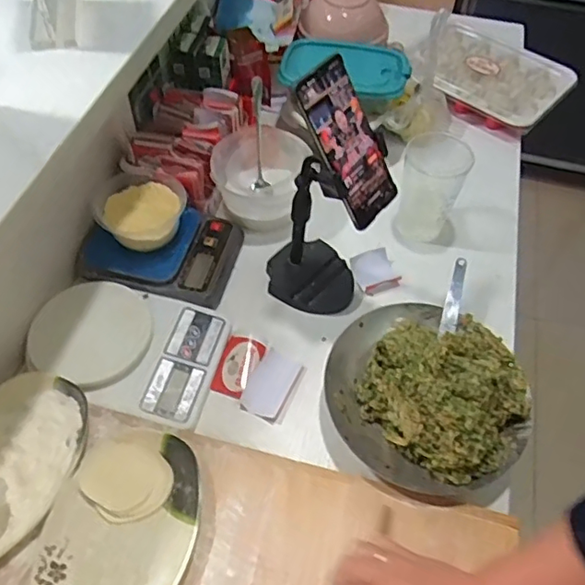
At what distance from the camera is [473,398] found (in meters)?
0.573

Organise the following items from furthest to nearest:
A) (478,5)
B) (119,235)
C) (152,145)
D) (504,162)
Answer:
(478,5)
(504,162)
(152,145)
(119,235)

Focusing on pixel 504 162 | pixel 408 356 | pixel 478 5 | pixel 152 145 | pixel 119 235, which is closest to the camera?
pixel 408 356

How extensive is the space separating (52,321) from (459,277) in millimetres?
497

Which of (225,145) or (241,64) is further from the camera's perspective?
(241,64)

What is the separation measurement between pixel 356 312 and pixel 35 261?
0.408 meters

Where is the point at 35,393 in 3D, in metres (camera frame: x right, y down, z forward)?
(-0.285, 0.112, 0.625)

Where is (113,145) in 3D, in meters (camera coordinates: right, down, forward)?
(-0.248, -0.205, 0.776)

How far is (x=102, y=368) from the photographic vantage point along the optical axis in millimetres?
636

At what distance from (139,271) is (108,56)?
26.7cm

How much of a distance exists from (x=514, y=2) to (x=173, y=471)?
167.2 cm

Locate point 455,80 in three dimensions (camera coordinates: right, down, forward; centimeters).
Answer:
(29.9, -38.9, 102.5)

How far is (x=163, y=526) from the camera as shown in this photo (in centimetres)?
55.3

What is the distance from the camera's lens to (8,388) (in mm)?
620

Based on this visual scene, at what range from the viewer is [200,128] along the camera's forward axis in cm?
82.3

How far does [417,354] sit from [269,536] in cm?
24.2

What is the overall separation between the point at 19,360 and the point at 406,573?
49.1 centimetres

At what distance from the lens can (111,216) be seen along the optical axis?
0.722 m

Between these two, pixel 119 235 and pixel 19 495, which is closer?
pixel 19 495

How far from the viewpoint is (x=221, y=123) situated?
83.1 centimetres

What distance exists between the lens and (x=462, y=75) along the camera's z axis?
1.031 m

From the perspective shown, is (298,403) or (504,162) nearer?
(298,403)

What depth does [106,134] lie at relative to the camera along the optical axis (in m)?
0.755
